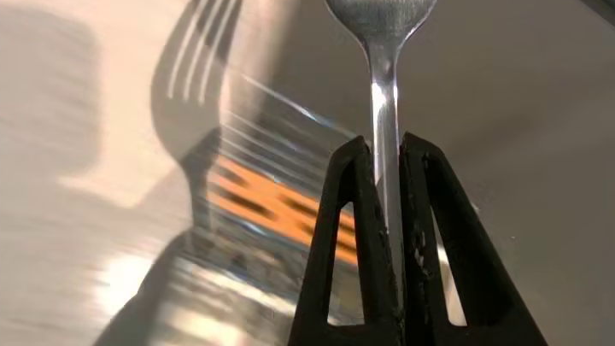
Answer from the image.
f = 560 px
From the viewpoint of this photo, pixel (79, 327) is 16.0 cm away.
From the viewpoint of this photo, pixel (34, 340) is 15.4 cm away.
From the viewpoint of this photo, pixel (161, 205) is 18.1 cm away.
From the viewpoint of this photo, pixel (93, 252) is 16.8 cm away.
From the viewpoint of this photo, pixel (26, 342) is 15.3 cm away.
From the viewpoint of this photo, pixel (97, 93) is 18.1 cm away.
